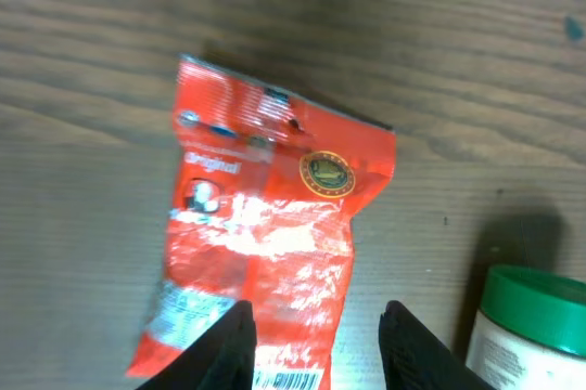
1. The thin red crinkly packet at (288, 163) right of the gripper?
No
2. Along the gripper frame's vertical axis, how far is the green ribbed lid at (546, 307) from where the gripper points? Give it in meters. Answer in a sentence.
Shift 0.047m down.
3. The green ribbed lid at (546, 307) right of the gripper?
Yes
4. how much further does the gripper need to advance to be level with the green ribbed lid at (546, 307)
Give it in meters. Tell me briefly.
0.054m forward.
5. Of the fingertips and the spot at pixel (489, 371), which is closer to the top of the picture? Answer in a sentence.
The fingertips are closer to the top edge than the spot at pixel (489, 371).
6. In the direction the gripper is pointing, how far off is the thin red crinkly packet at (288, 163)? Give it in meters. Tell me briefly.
About 0.086m along the axis.
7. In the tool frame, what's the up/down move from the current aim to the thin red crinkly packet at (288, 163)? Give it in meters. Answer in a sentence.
Jog 0.012m up.
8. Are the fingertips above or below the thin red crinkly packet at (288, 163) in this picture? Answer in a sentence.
In the picture, the fingertips are below the thin red crinkly packet at (288, 163).
